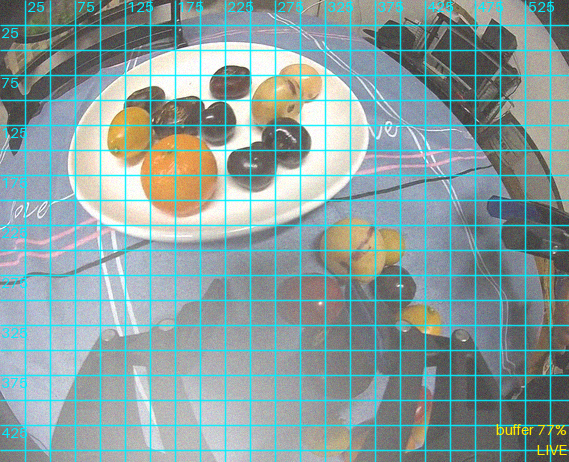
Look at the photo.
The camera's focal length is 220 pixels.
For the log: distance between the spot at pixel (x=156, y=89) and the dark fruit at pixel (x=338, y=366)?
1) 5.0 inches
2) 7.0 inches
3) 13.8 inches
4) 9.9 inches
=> 4)
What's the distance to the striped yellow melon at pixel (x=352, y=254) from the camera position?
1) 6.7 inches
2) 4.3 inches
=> 2)
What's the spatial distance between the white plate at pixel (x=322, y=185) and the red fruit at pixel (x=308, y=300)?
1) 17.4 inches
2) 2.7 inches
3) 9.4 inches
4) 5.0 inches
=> 2)
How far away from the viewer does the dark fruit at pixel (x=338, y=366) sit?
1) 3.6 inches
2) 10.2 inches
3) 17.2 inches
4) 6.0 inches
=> 1)
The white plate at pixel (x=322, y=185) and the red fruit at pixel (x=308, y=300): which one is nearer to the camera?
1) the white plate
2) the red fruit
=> 2)
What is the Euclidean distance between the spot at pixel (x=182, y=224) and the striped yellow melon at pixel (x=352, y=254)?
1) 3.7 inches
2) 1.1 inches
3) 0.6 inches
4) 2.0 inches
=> 1)
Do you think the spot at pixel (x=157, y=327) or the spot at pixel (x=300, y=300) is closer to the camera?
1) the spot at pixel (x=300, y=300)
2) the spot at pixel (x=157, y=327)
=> 2)
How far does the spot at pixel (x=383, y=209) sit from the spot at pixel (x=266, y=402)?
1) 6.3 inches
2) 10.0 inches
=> 1)
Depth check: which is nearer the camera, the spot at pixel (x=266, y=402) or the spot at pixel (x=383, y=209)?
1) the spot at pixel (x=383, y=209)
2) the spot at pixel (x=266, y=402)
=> 2)
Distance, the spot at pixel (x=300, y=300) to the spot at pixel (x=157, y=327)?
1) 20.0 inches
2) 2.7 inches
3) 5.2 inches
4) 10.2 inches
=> 2)
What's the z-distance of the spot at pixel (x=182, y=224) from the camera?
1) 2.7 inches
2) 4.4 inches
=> 2)
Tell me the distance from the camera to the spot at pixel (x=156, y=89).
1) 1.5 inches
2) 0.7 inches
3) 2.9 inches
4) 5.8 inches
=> 4)
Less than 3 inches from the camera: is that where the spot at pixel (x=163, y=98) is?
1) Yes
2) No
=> 2)
